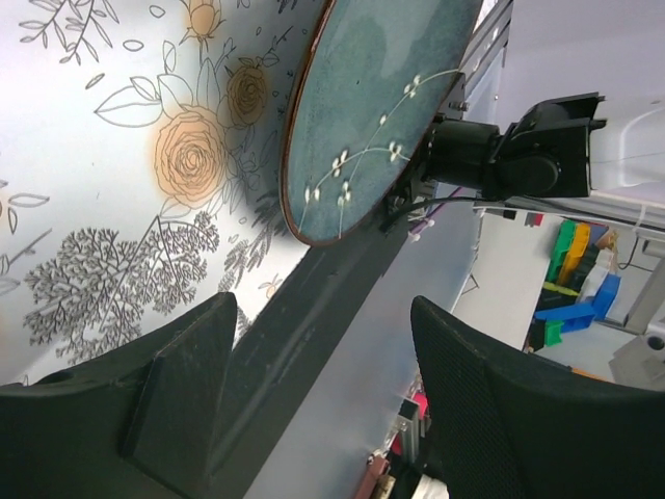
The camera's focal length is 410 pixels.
lens-to-pixel (178, 340) distance: 9.8 cm
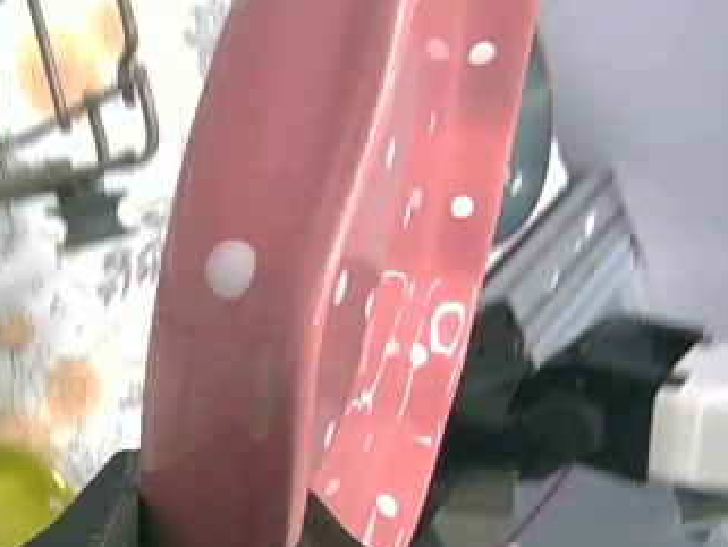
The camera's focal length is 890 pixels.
lens-to-pixel (132, 321) distance: 40.4 cm
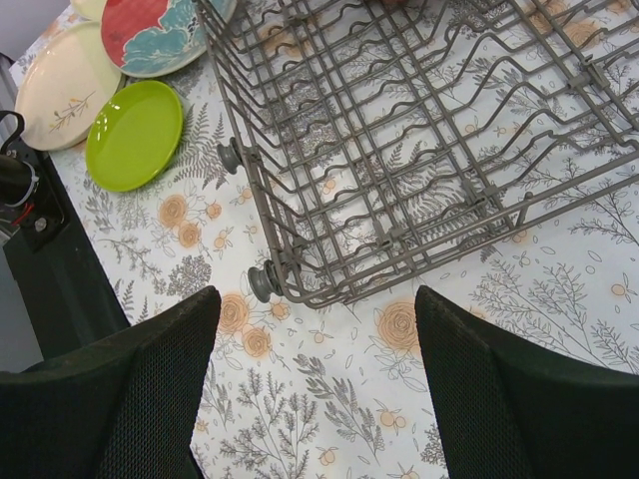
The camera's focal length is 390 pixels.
lens-to-pixel (160, 441) distance: 9.5 cm
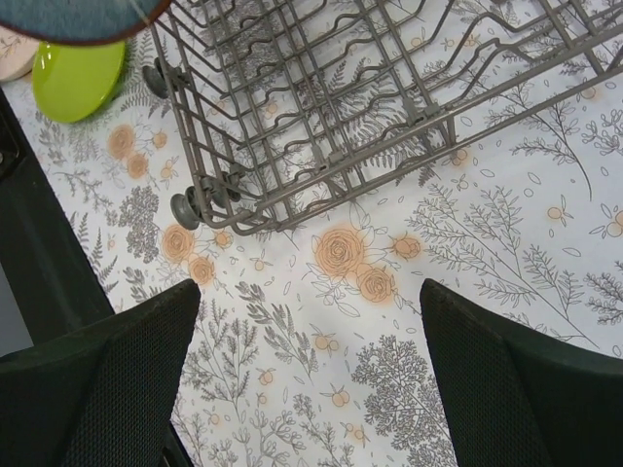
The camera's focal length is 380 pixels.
lens-to-pixel (110, 214) distance: 42.7 cm
